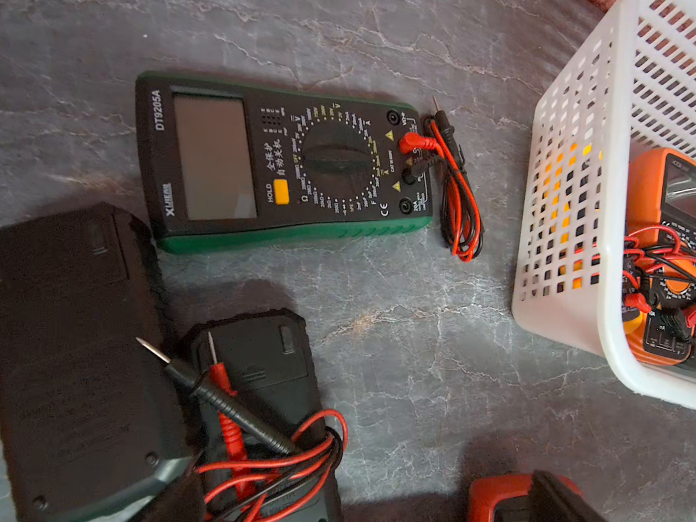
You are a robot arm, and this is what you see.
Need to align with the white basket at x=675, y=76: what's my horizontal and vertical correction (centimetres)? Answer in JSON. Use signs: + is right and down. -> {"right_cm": 25.2, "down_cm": -11.4}
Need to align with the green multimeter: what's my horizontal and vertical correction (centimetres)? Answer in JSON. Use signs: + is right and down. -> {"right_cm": -5.5, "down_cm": -6.5}
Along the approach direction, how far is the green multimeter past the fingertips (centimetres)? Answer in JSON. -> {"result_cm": 13.5}
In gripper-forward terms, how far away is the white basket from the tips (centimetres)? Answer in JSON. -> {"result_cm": 25.6}
